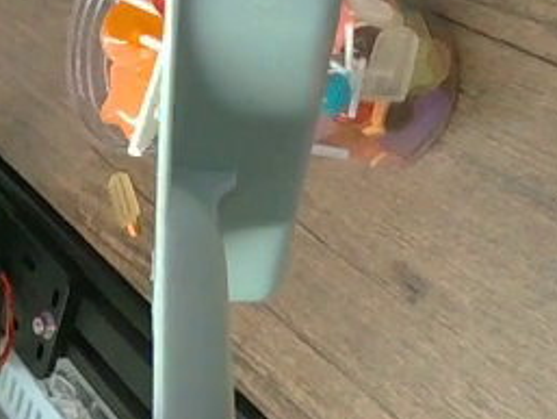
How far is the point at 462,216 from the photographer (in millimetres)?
301

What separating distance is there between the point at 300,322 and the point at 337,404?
3.6cm

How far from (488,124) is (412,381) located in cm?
9.5

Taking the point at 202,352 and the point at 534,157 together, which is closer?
the point at 202,352

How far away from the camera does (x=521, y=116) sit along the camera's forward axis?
285 mm

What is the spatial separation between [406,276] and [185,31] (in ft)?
0.730

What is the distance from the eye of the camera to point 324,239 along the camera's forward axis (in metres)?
0.343

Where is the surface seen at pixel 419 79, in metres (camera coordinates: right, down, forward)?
(0.046, -0.044, 0.287)

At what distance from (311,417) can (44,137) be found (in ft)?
0.801

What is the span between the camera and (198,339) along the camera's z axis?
0.315 ft

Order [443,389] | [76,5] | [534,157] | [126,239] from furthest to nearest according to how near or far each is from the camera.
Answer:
[76,5] > [126,239] > [443,389] > [534,157]

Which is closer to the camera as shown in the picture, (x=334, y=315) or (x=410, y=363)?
(x=410, y=363)

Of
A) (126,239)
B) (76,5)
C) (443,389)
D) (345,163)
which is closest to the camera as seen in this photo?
(443,389)

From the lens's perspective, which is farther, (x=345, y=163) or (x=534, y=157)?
(x=345, y=163)

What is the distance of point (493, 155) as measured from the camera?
0.293 meters

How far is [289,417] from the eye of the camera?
35.7 centimetres

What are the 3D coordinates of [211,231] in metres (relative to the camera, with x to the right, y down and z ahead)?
(-0.009, 0.003, 0.109)

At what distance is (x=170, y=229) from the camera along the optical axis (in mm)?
108

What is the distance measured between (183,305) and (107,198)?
0.358 m

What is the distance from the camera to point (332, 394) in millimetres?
340

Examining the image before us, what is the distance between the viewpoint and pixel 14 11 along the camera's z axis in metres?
0.518

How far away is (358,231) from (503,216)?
0.061 m

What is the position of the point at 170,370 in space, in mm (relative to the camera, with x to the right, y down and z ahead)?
(-12, 17, 92)
